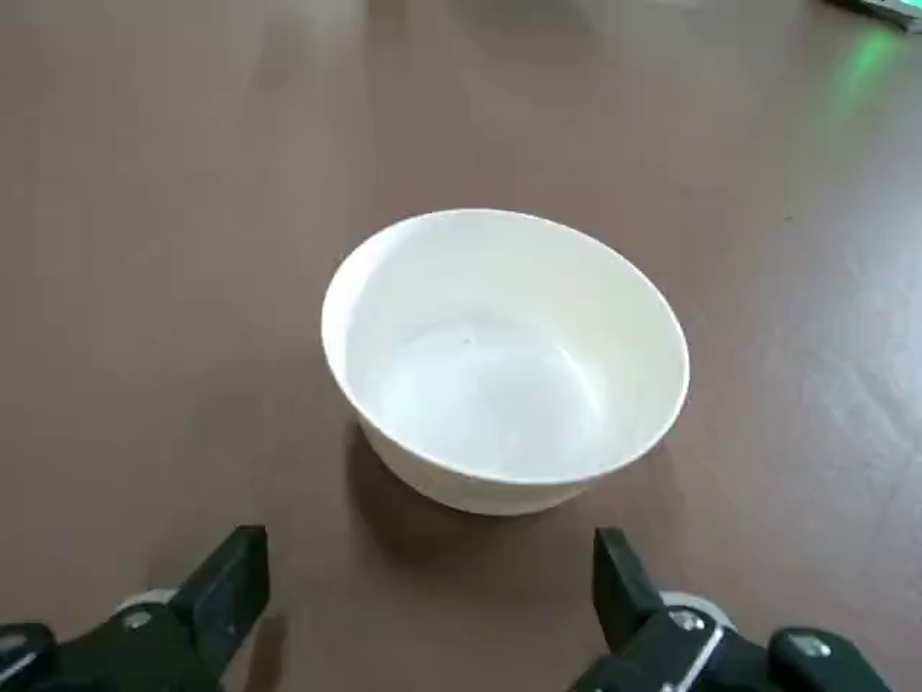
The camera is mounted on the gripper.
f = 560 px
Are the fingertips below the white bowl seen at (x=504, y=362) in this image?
Yes.
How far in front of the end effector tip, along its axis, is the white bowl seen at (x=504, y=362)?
Around 7.6 cm.
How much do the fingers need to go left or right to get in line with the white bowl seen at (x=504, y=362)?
2.4 cm to the right.
